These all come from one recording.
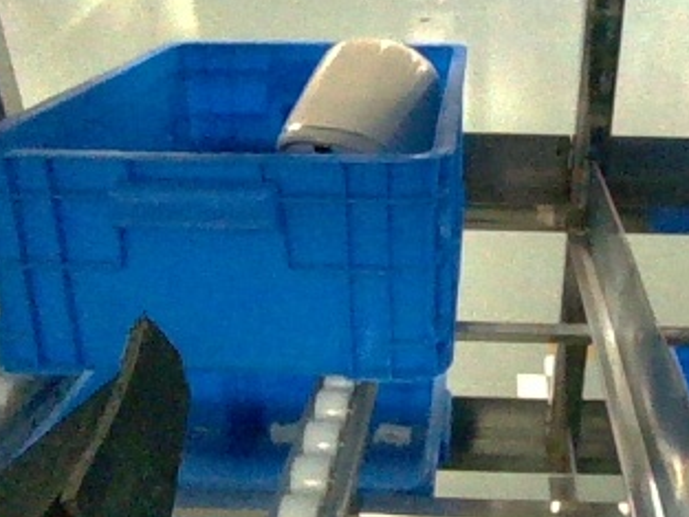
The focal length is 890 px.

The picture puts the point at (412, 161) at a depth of fifty-five centimetres.
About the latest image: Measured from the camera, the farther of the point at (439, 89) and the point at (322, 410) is the point at (439, 89).
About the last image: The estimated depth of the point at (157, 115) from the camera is ninety-three centimetres.
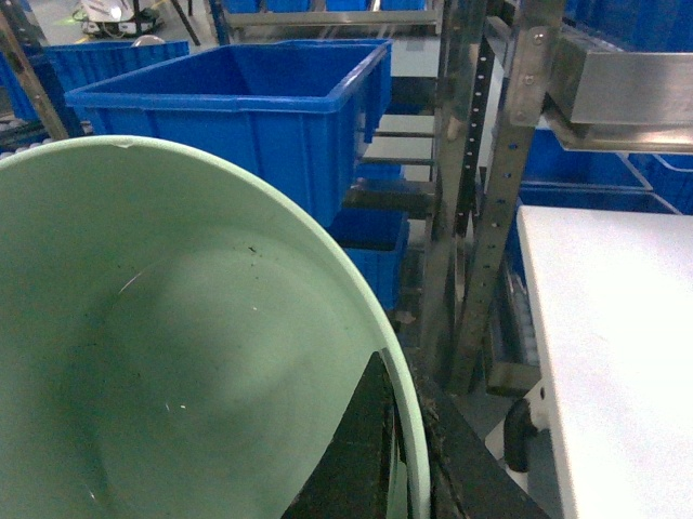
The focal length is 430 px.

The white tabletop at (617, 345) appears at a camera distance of forty-one centimetres.
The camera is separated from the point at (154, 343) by twelve centimetres.
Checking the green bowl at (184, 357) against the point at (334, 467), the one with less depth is the point at (334, 467).
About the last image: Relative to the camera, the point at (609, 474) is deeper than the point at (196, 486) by twenty centimetres.
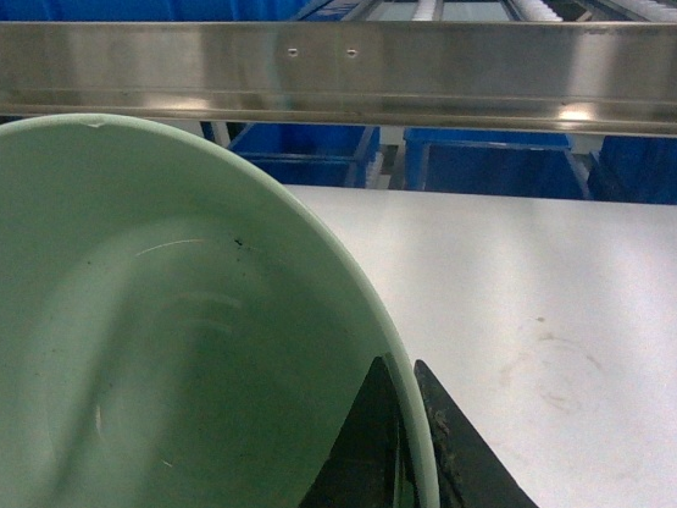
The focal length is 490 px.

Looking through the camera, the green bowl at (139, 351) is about twelve centimetres away.
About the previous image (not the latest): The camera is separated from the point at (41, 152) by seven centimetres.
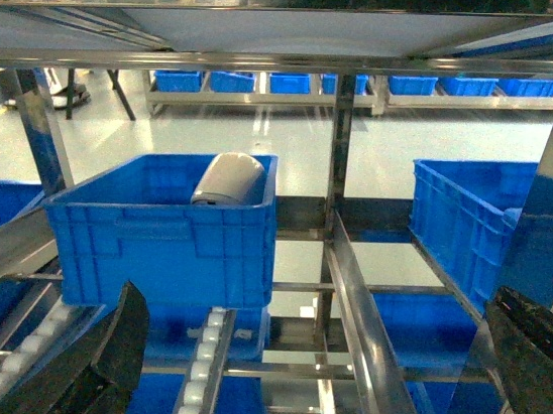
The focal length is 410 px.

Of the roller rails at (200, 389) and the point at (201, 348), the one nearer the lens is the roller rails at (200, 389).
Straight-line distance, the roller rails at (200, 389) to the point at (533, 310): forty-four centimetres.
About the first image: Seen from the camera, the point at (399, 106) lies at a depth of eighty-one centimetres.
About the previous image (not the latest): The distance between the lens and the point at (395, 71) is forty-seven centimetres.
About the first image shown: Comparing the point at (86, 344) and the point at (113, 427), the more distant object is the point at (86, 344).
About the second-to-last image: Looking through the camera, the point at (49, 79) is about fifty-five centimetres away.
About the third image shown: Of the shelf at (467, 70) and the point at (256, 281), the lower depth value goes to the point at (256, 281).
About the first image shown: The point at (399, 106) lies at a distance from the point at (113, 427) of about seventy-five centimetres.
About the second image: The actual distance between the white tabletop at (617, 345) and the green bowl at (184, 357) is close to forty-one centimetres.
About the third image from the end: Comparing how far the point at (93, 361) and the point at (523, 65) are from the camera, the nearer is the point at (93, 361).
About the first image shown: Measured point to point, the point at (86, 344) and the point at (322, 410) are seventeen centimetres apart.
